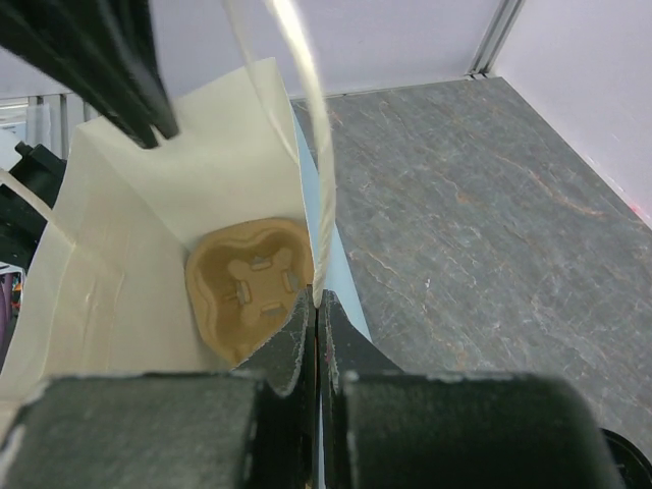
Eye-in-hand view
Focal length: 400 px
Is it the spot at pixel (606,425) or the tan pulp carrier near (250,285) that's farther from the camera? That would be the spot at pixel (606,425).
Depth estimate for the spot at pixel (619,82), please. Depth: 600 mm.
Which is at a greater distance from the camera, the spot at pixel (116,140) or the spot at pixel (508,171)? the spot at pixel (508,171)
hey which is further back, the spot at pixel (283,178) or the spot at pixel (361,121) The spot at pixel (361,121) is further.
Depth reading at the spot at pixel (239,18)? I'd say 585 mm.
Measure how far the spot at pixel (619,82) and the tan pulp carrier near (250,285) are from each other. Roughly 643 mm in a straight line.
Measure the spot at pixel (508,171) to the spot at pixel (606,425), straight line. 368 mm
